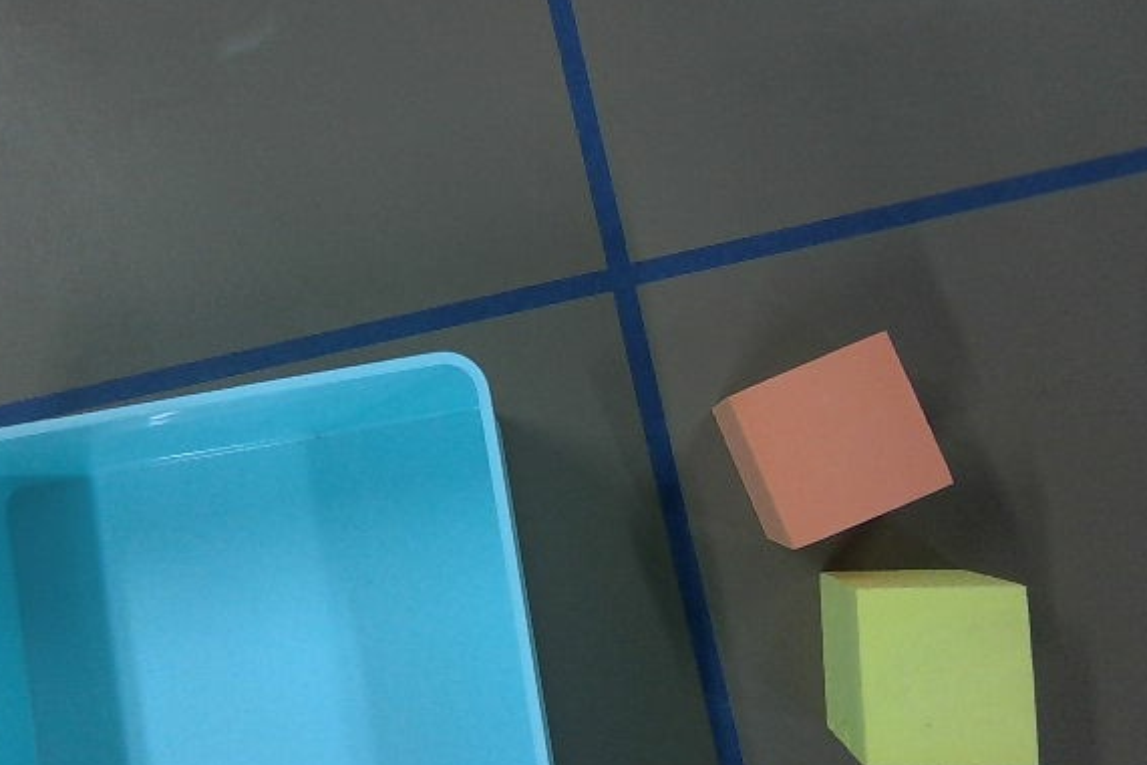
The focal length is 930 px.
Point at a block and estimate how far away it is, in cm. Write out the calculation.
Location: (926, 649)
Edges: (826, 669), (1031, 669)
Span in the image = 1031 − 826 = 205 px
Actual span ≈ 7.6 cm
Depth = focal length × actual span / span in the image = 930 × 7.6 / 205 = 34.5 cm
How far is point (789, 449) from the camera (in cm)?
34.6
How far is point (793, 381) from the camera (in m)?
0.348
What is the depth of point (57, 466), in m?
0.387
